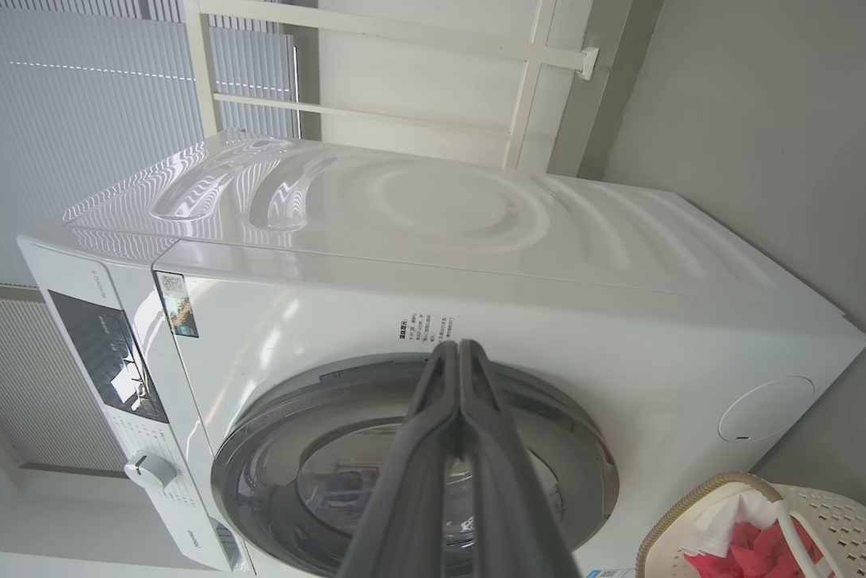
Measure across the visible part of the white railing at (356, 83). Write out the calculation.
Physical size ≈ 93.9 cm
Endpoints: (196, 83), (536, 83)
Apparent size = 536 − 196 = 340 px
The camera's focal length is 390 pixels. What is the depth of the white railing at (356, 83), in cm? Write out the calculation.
Depth = focal length × physical size / apparent size = 390 × 93.9 / 340 = 107.7 cm
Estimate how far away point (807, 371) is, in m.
0.418
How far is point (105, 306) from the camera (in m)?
0.354
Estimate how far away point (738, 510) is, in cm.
43.1
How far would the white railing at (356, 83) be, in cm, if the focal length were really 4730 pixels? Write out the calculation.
Depth = focal length × physical size / apparent size = 4730 × 93.9 / 340 = 1306.3 cm
